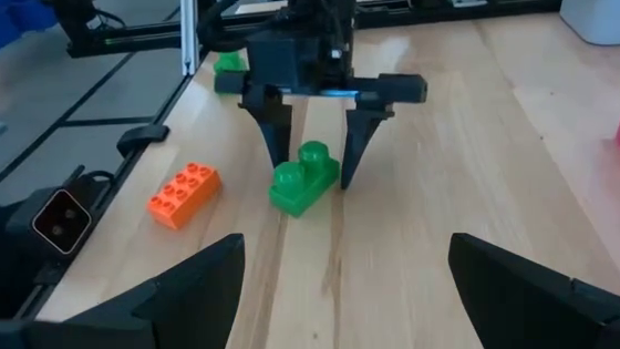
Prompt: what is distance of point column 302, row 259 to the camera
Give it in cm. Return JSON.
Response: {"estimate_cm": 26.8}

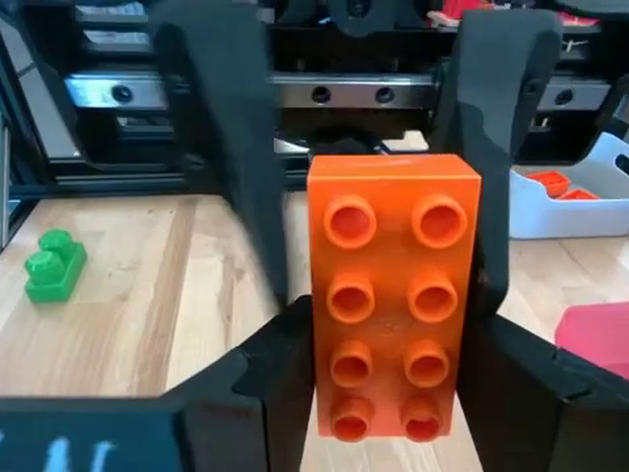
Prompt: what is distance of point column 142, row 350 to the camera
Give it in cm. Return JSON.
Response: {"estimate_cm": 33.9}

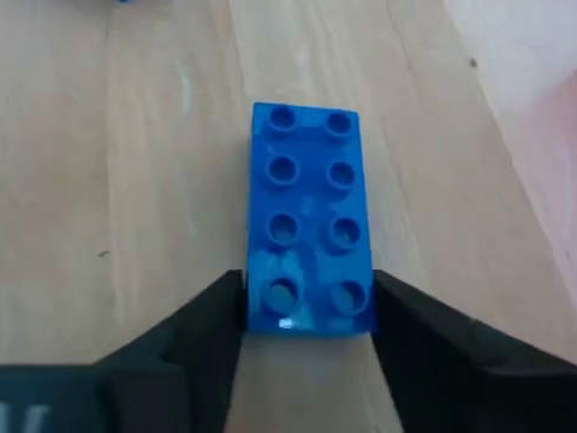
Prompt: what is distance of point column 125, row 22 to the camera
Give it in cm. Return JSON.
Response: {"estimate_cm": 12.1}

